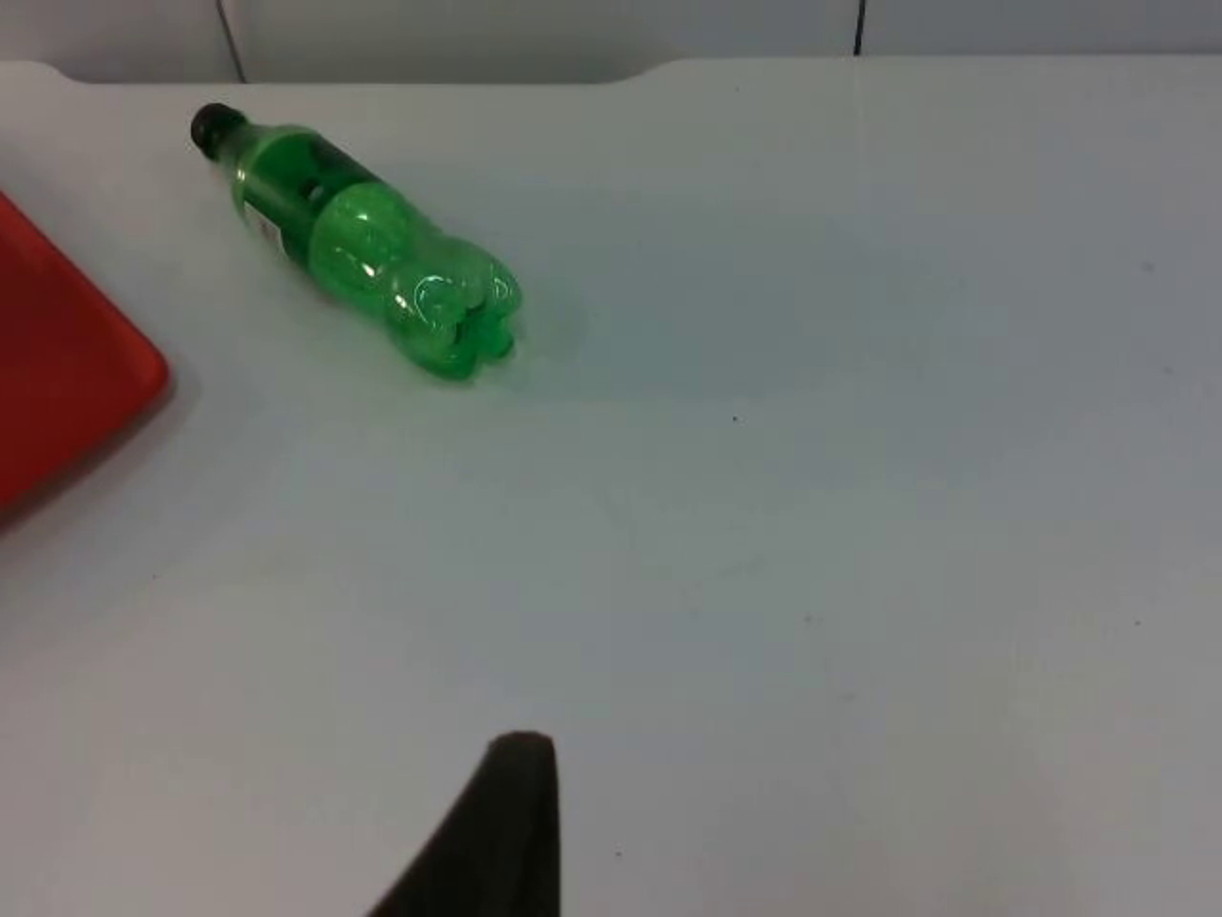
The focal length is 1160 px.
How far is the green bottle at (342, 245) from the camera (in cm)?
55.6
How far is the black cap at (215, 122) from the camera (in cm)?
64.2
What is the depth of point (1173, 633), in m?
0.449
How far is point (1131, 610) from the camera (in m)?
0.456
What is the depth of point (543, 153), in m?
0.672
